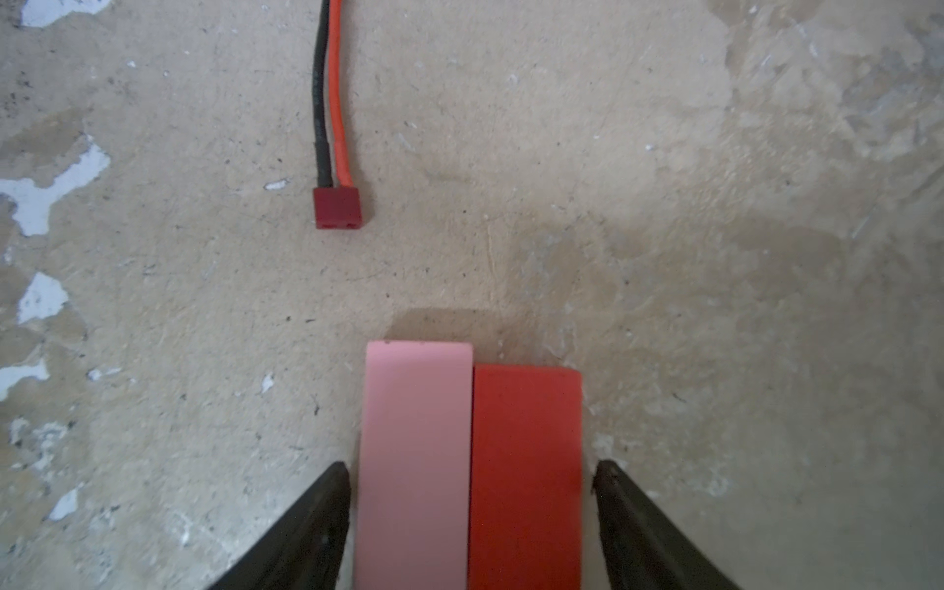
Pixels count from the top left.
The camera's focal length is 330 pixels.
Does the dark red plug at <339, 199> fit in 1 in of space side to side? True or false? True
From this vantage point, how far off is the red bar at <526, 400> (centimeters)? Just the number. 8.9
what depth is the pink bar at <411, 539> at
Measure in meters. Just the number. 0.085
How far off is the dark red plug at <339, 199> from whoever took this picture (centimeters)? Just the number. 10.1
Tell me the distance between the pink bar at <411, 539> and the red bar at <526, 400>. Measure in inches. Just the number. 1.7
